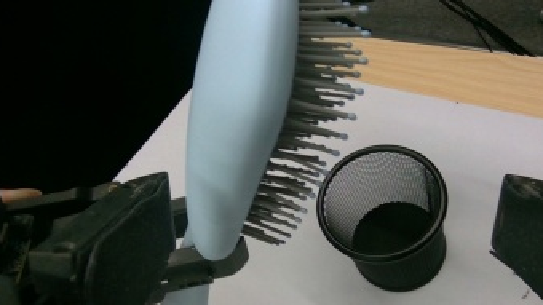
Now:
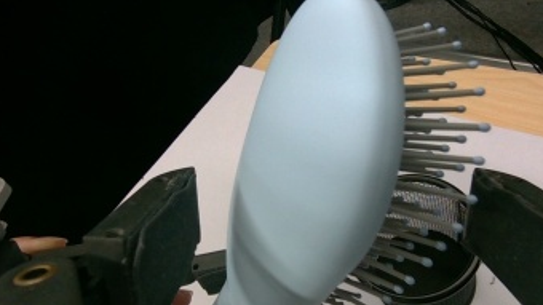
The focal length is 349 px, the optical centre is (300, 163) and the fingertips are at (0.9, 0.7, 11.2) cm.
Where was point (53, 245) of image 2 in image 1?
[27, 195]
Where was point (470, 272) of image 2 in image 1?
[431, 232]
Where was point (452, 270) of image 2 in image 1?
[413, 232]
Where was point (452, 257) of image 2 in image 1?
[415, 220]
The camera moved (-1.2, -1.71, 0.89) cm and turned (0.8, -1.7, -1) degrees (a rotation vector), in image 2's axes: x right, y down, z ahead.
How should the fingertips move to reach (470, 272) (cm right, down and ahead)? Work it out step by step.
Same point in image 1: (431, 232)
Lens distortion: small
With the camera's turn undone = (431, 232) rotated by (-0.8, 1.7, 1) degrees = (442, 240)
Parallax in y = 240 - 272 = -32 px
Pixels from centre = 240 - 163 = 77 px
Depth = (focal length * move down - pixels from centre * move ahead) / parallax = (349 * (-1.71) - 77 * 0.89) / (-32) = (-596.79 - 68.53) / (-32) = -665.32 / (-32) = 20.8 cm
Right of the camera = (x - centre x) * depth / focal length = (470 - 300) * 20.8 / 349 = 10.1 cm
Down from the camera = (y - centre y) * depth / focal length = (272 - 163) * 20.8 / 349 = 6.5 cm
Offset = (right, down, depth) - fingertips = (10.1, 6.5, 20.8) - (0.9, 0.7, 11.2) = (9.2, 5.8, 9.6) cm
If I closed now, would that point be between the fingertips? no
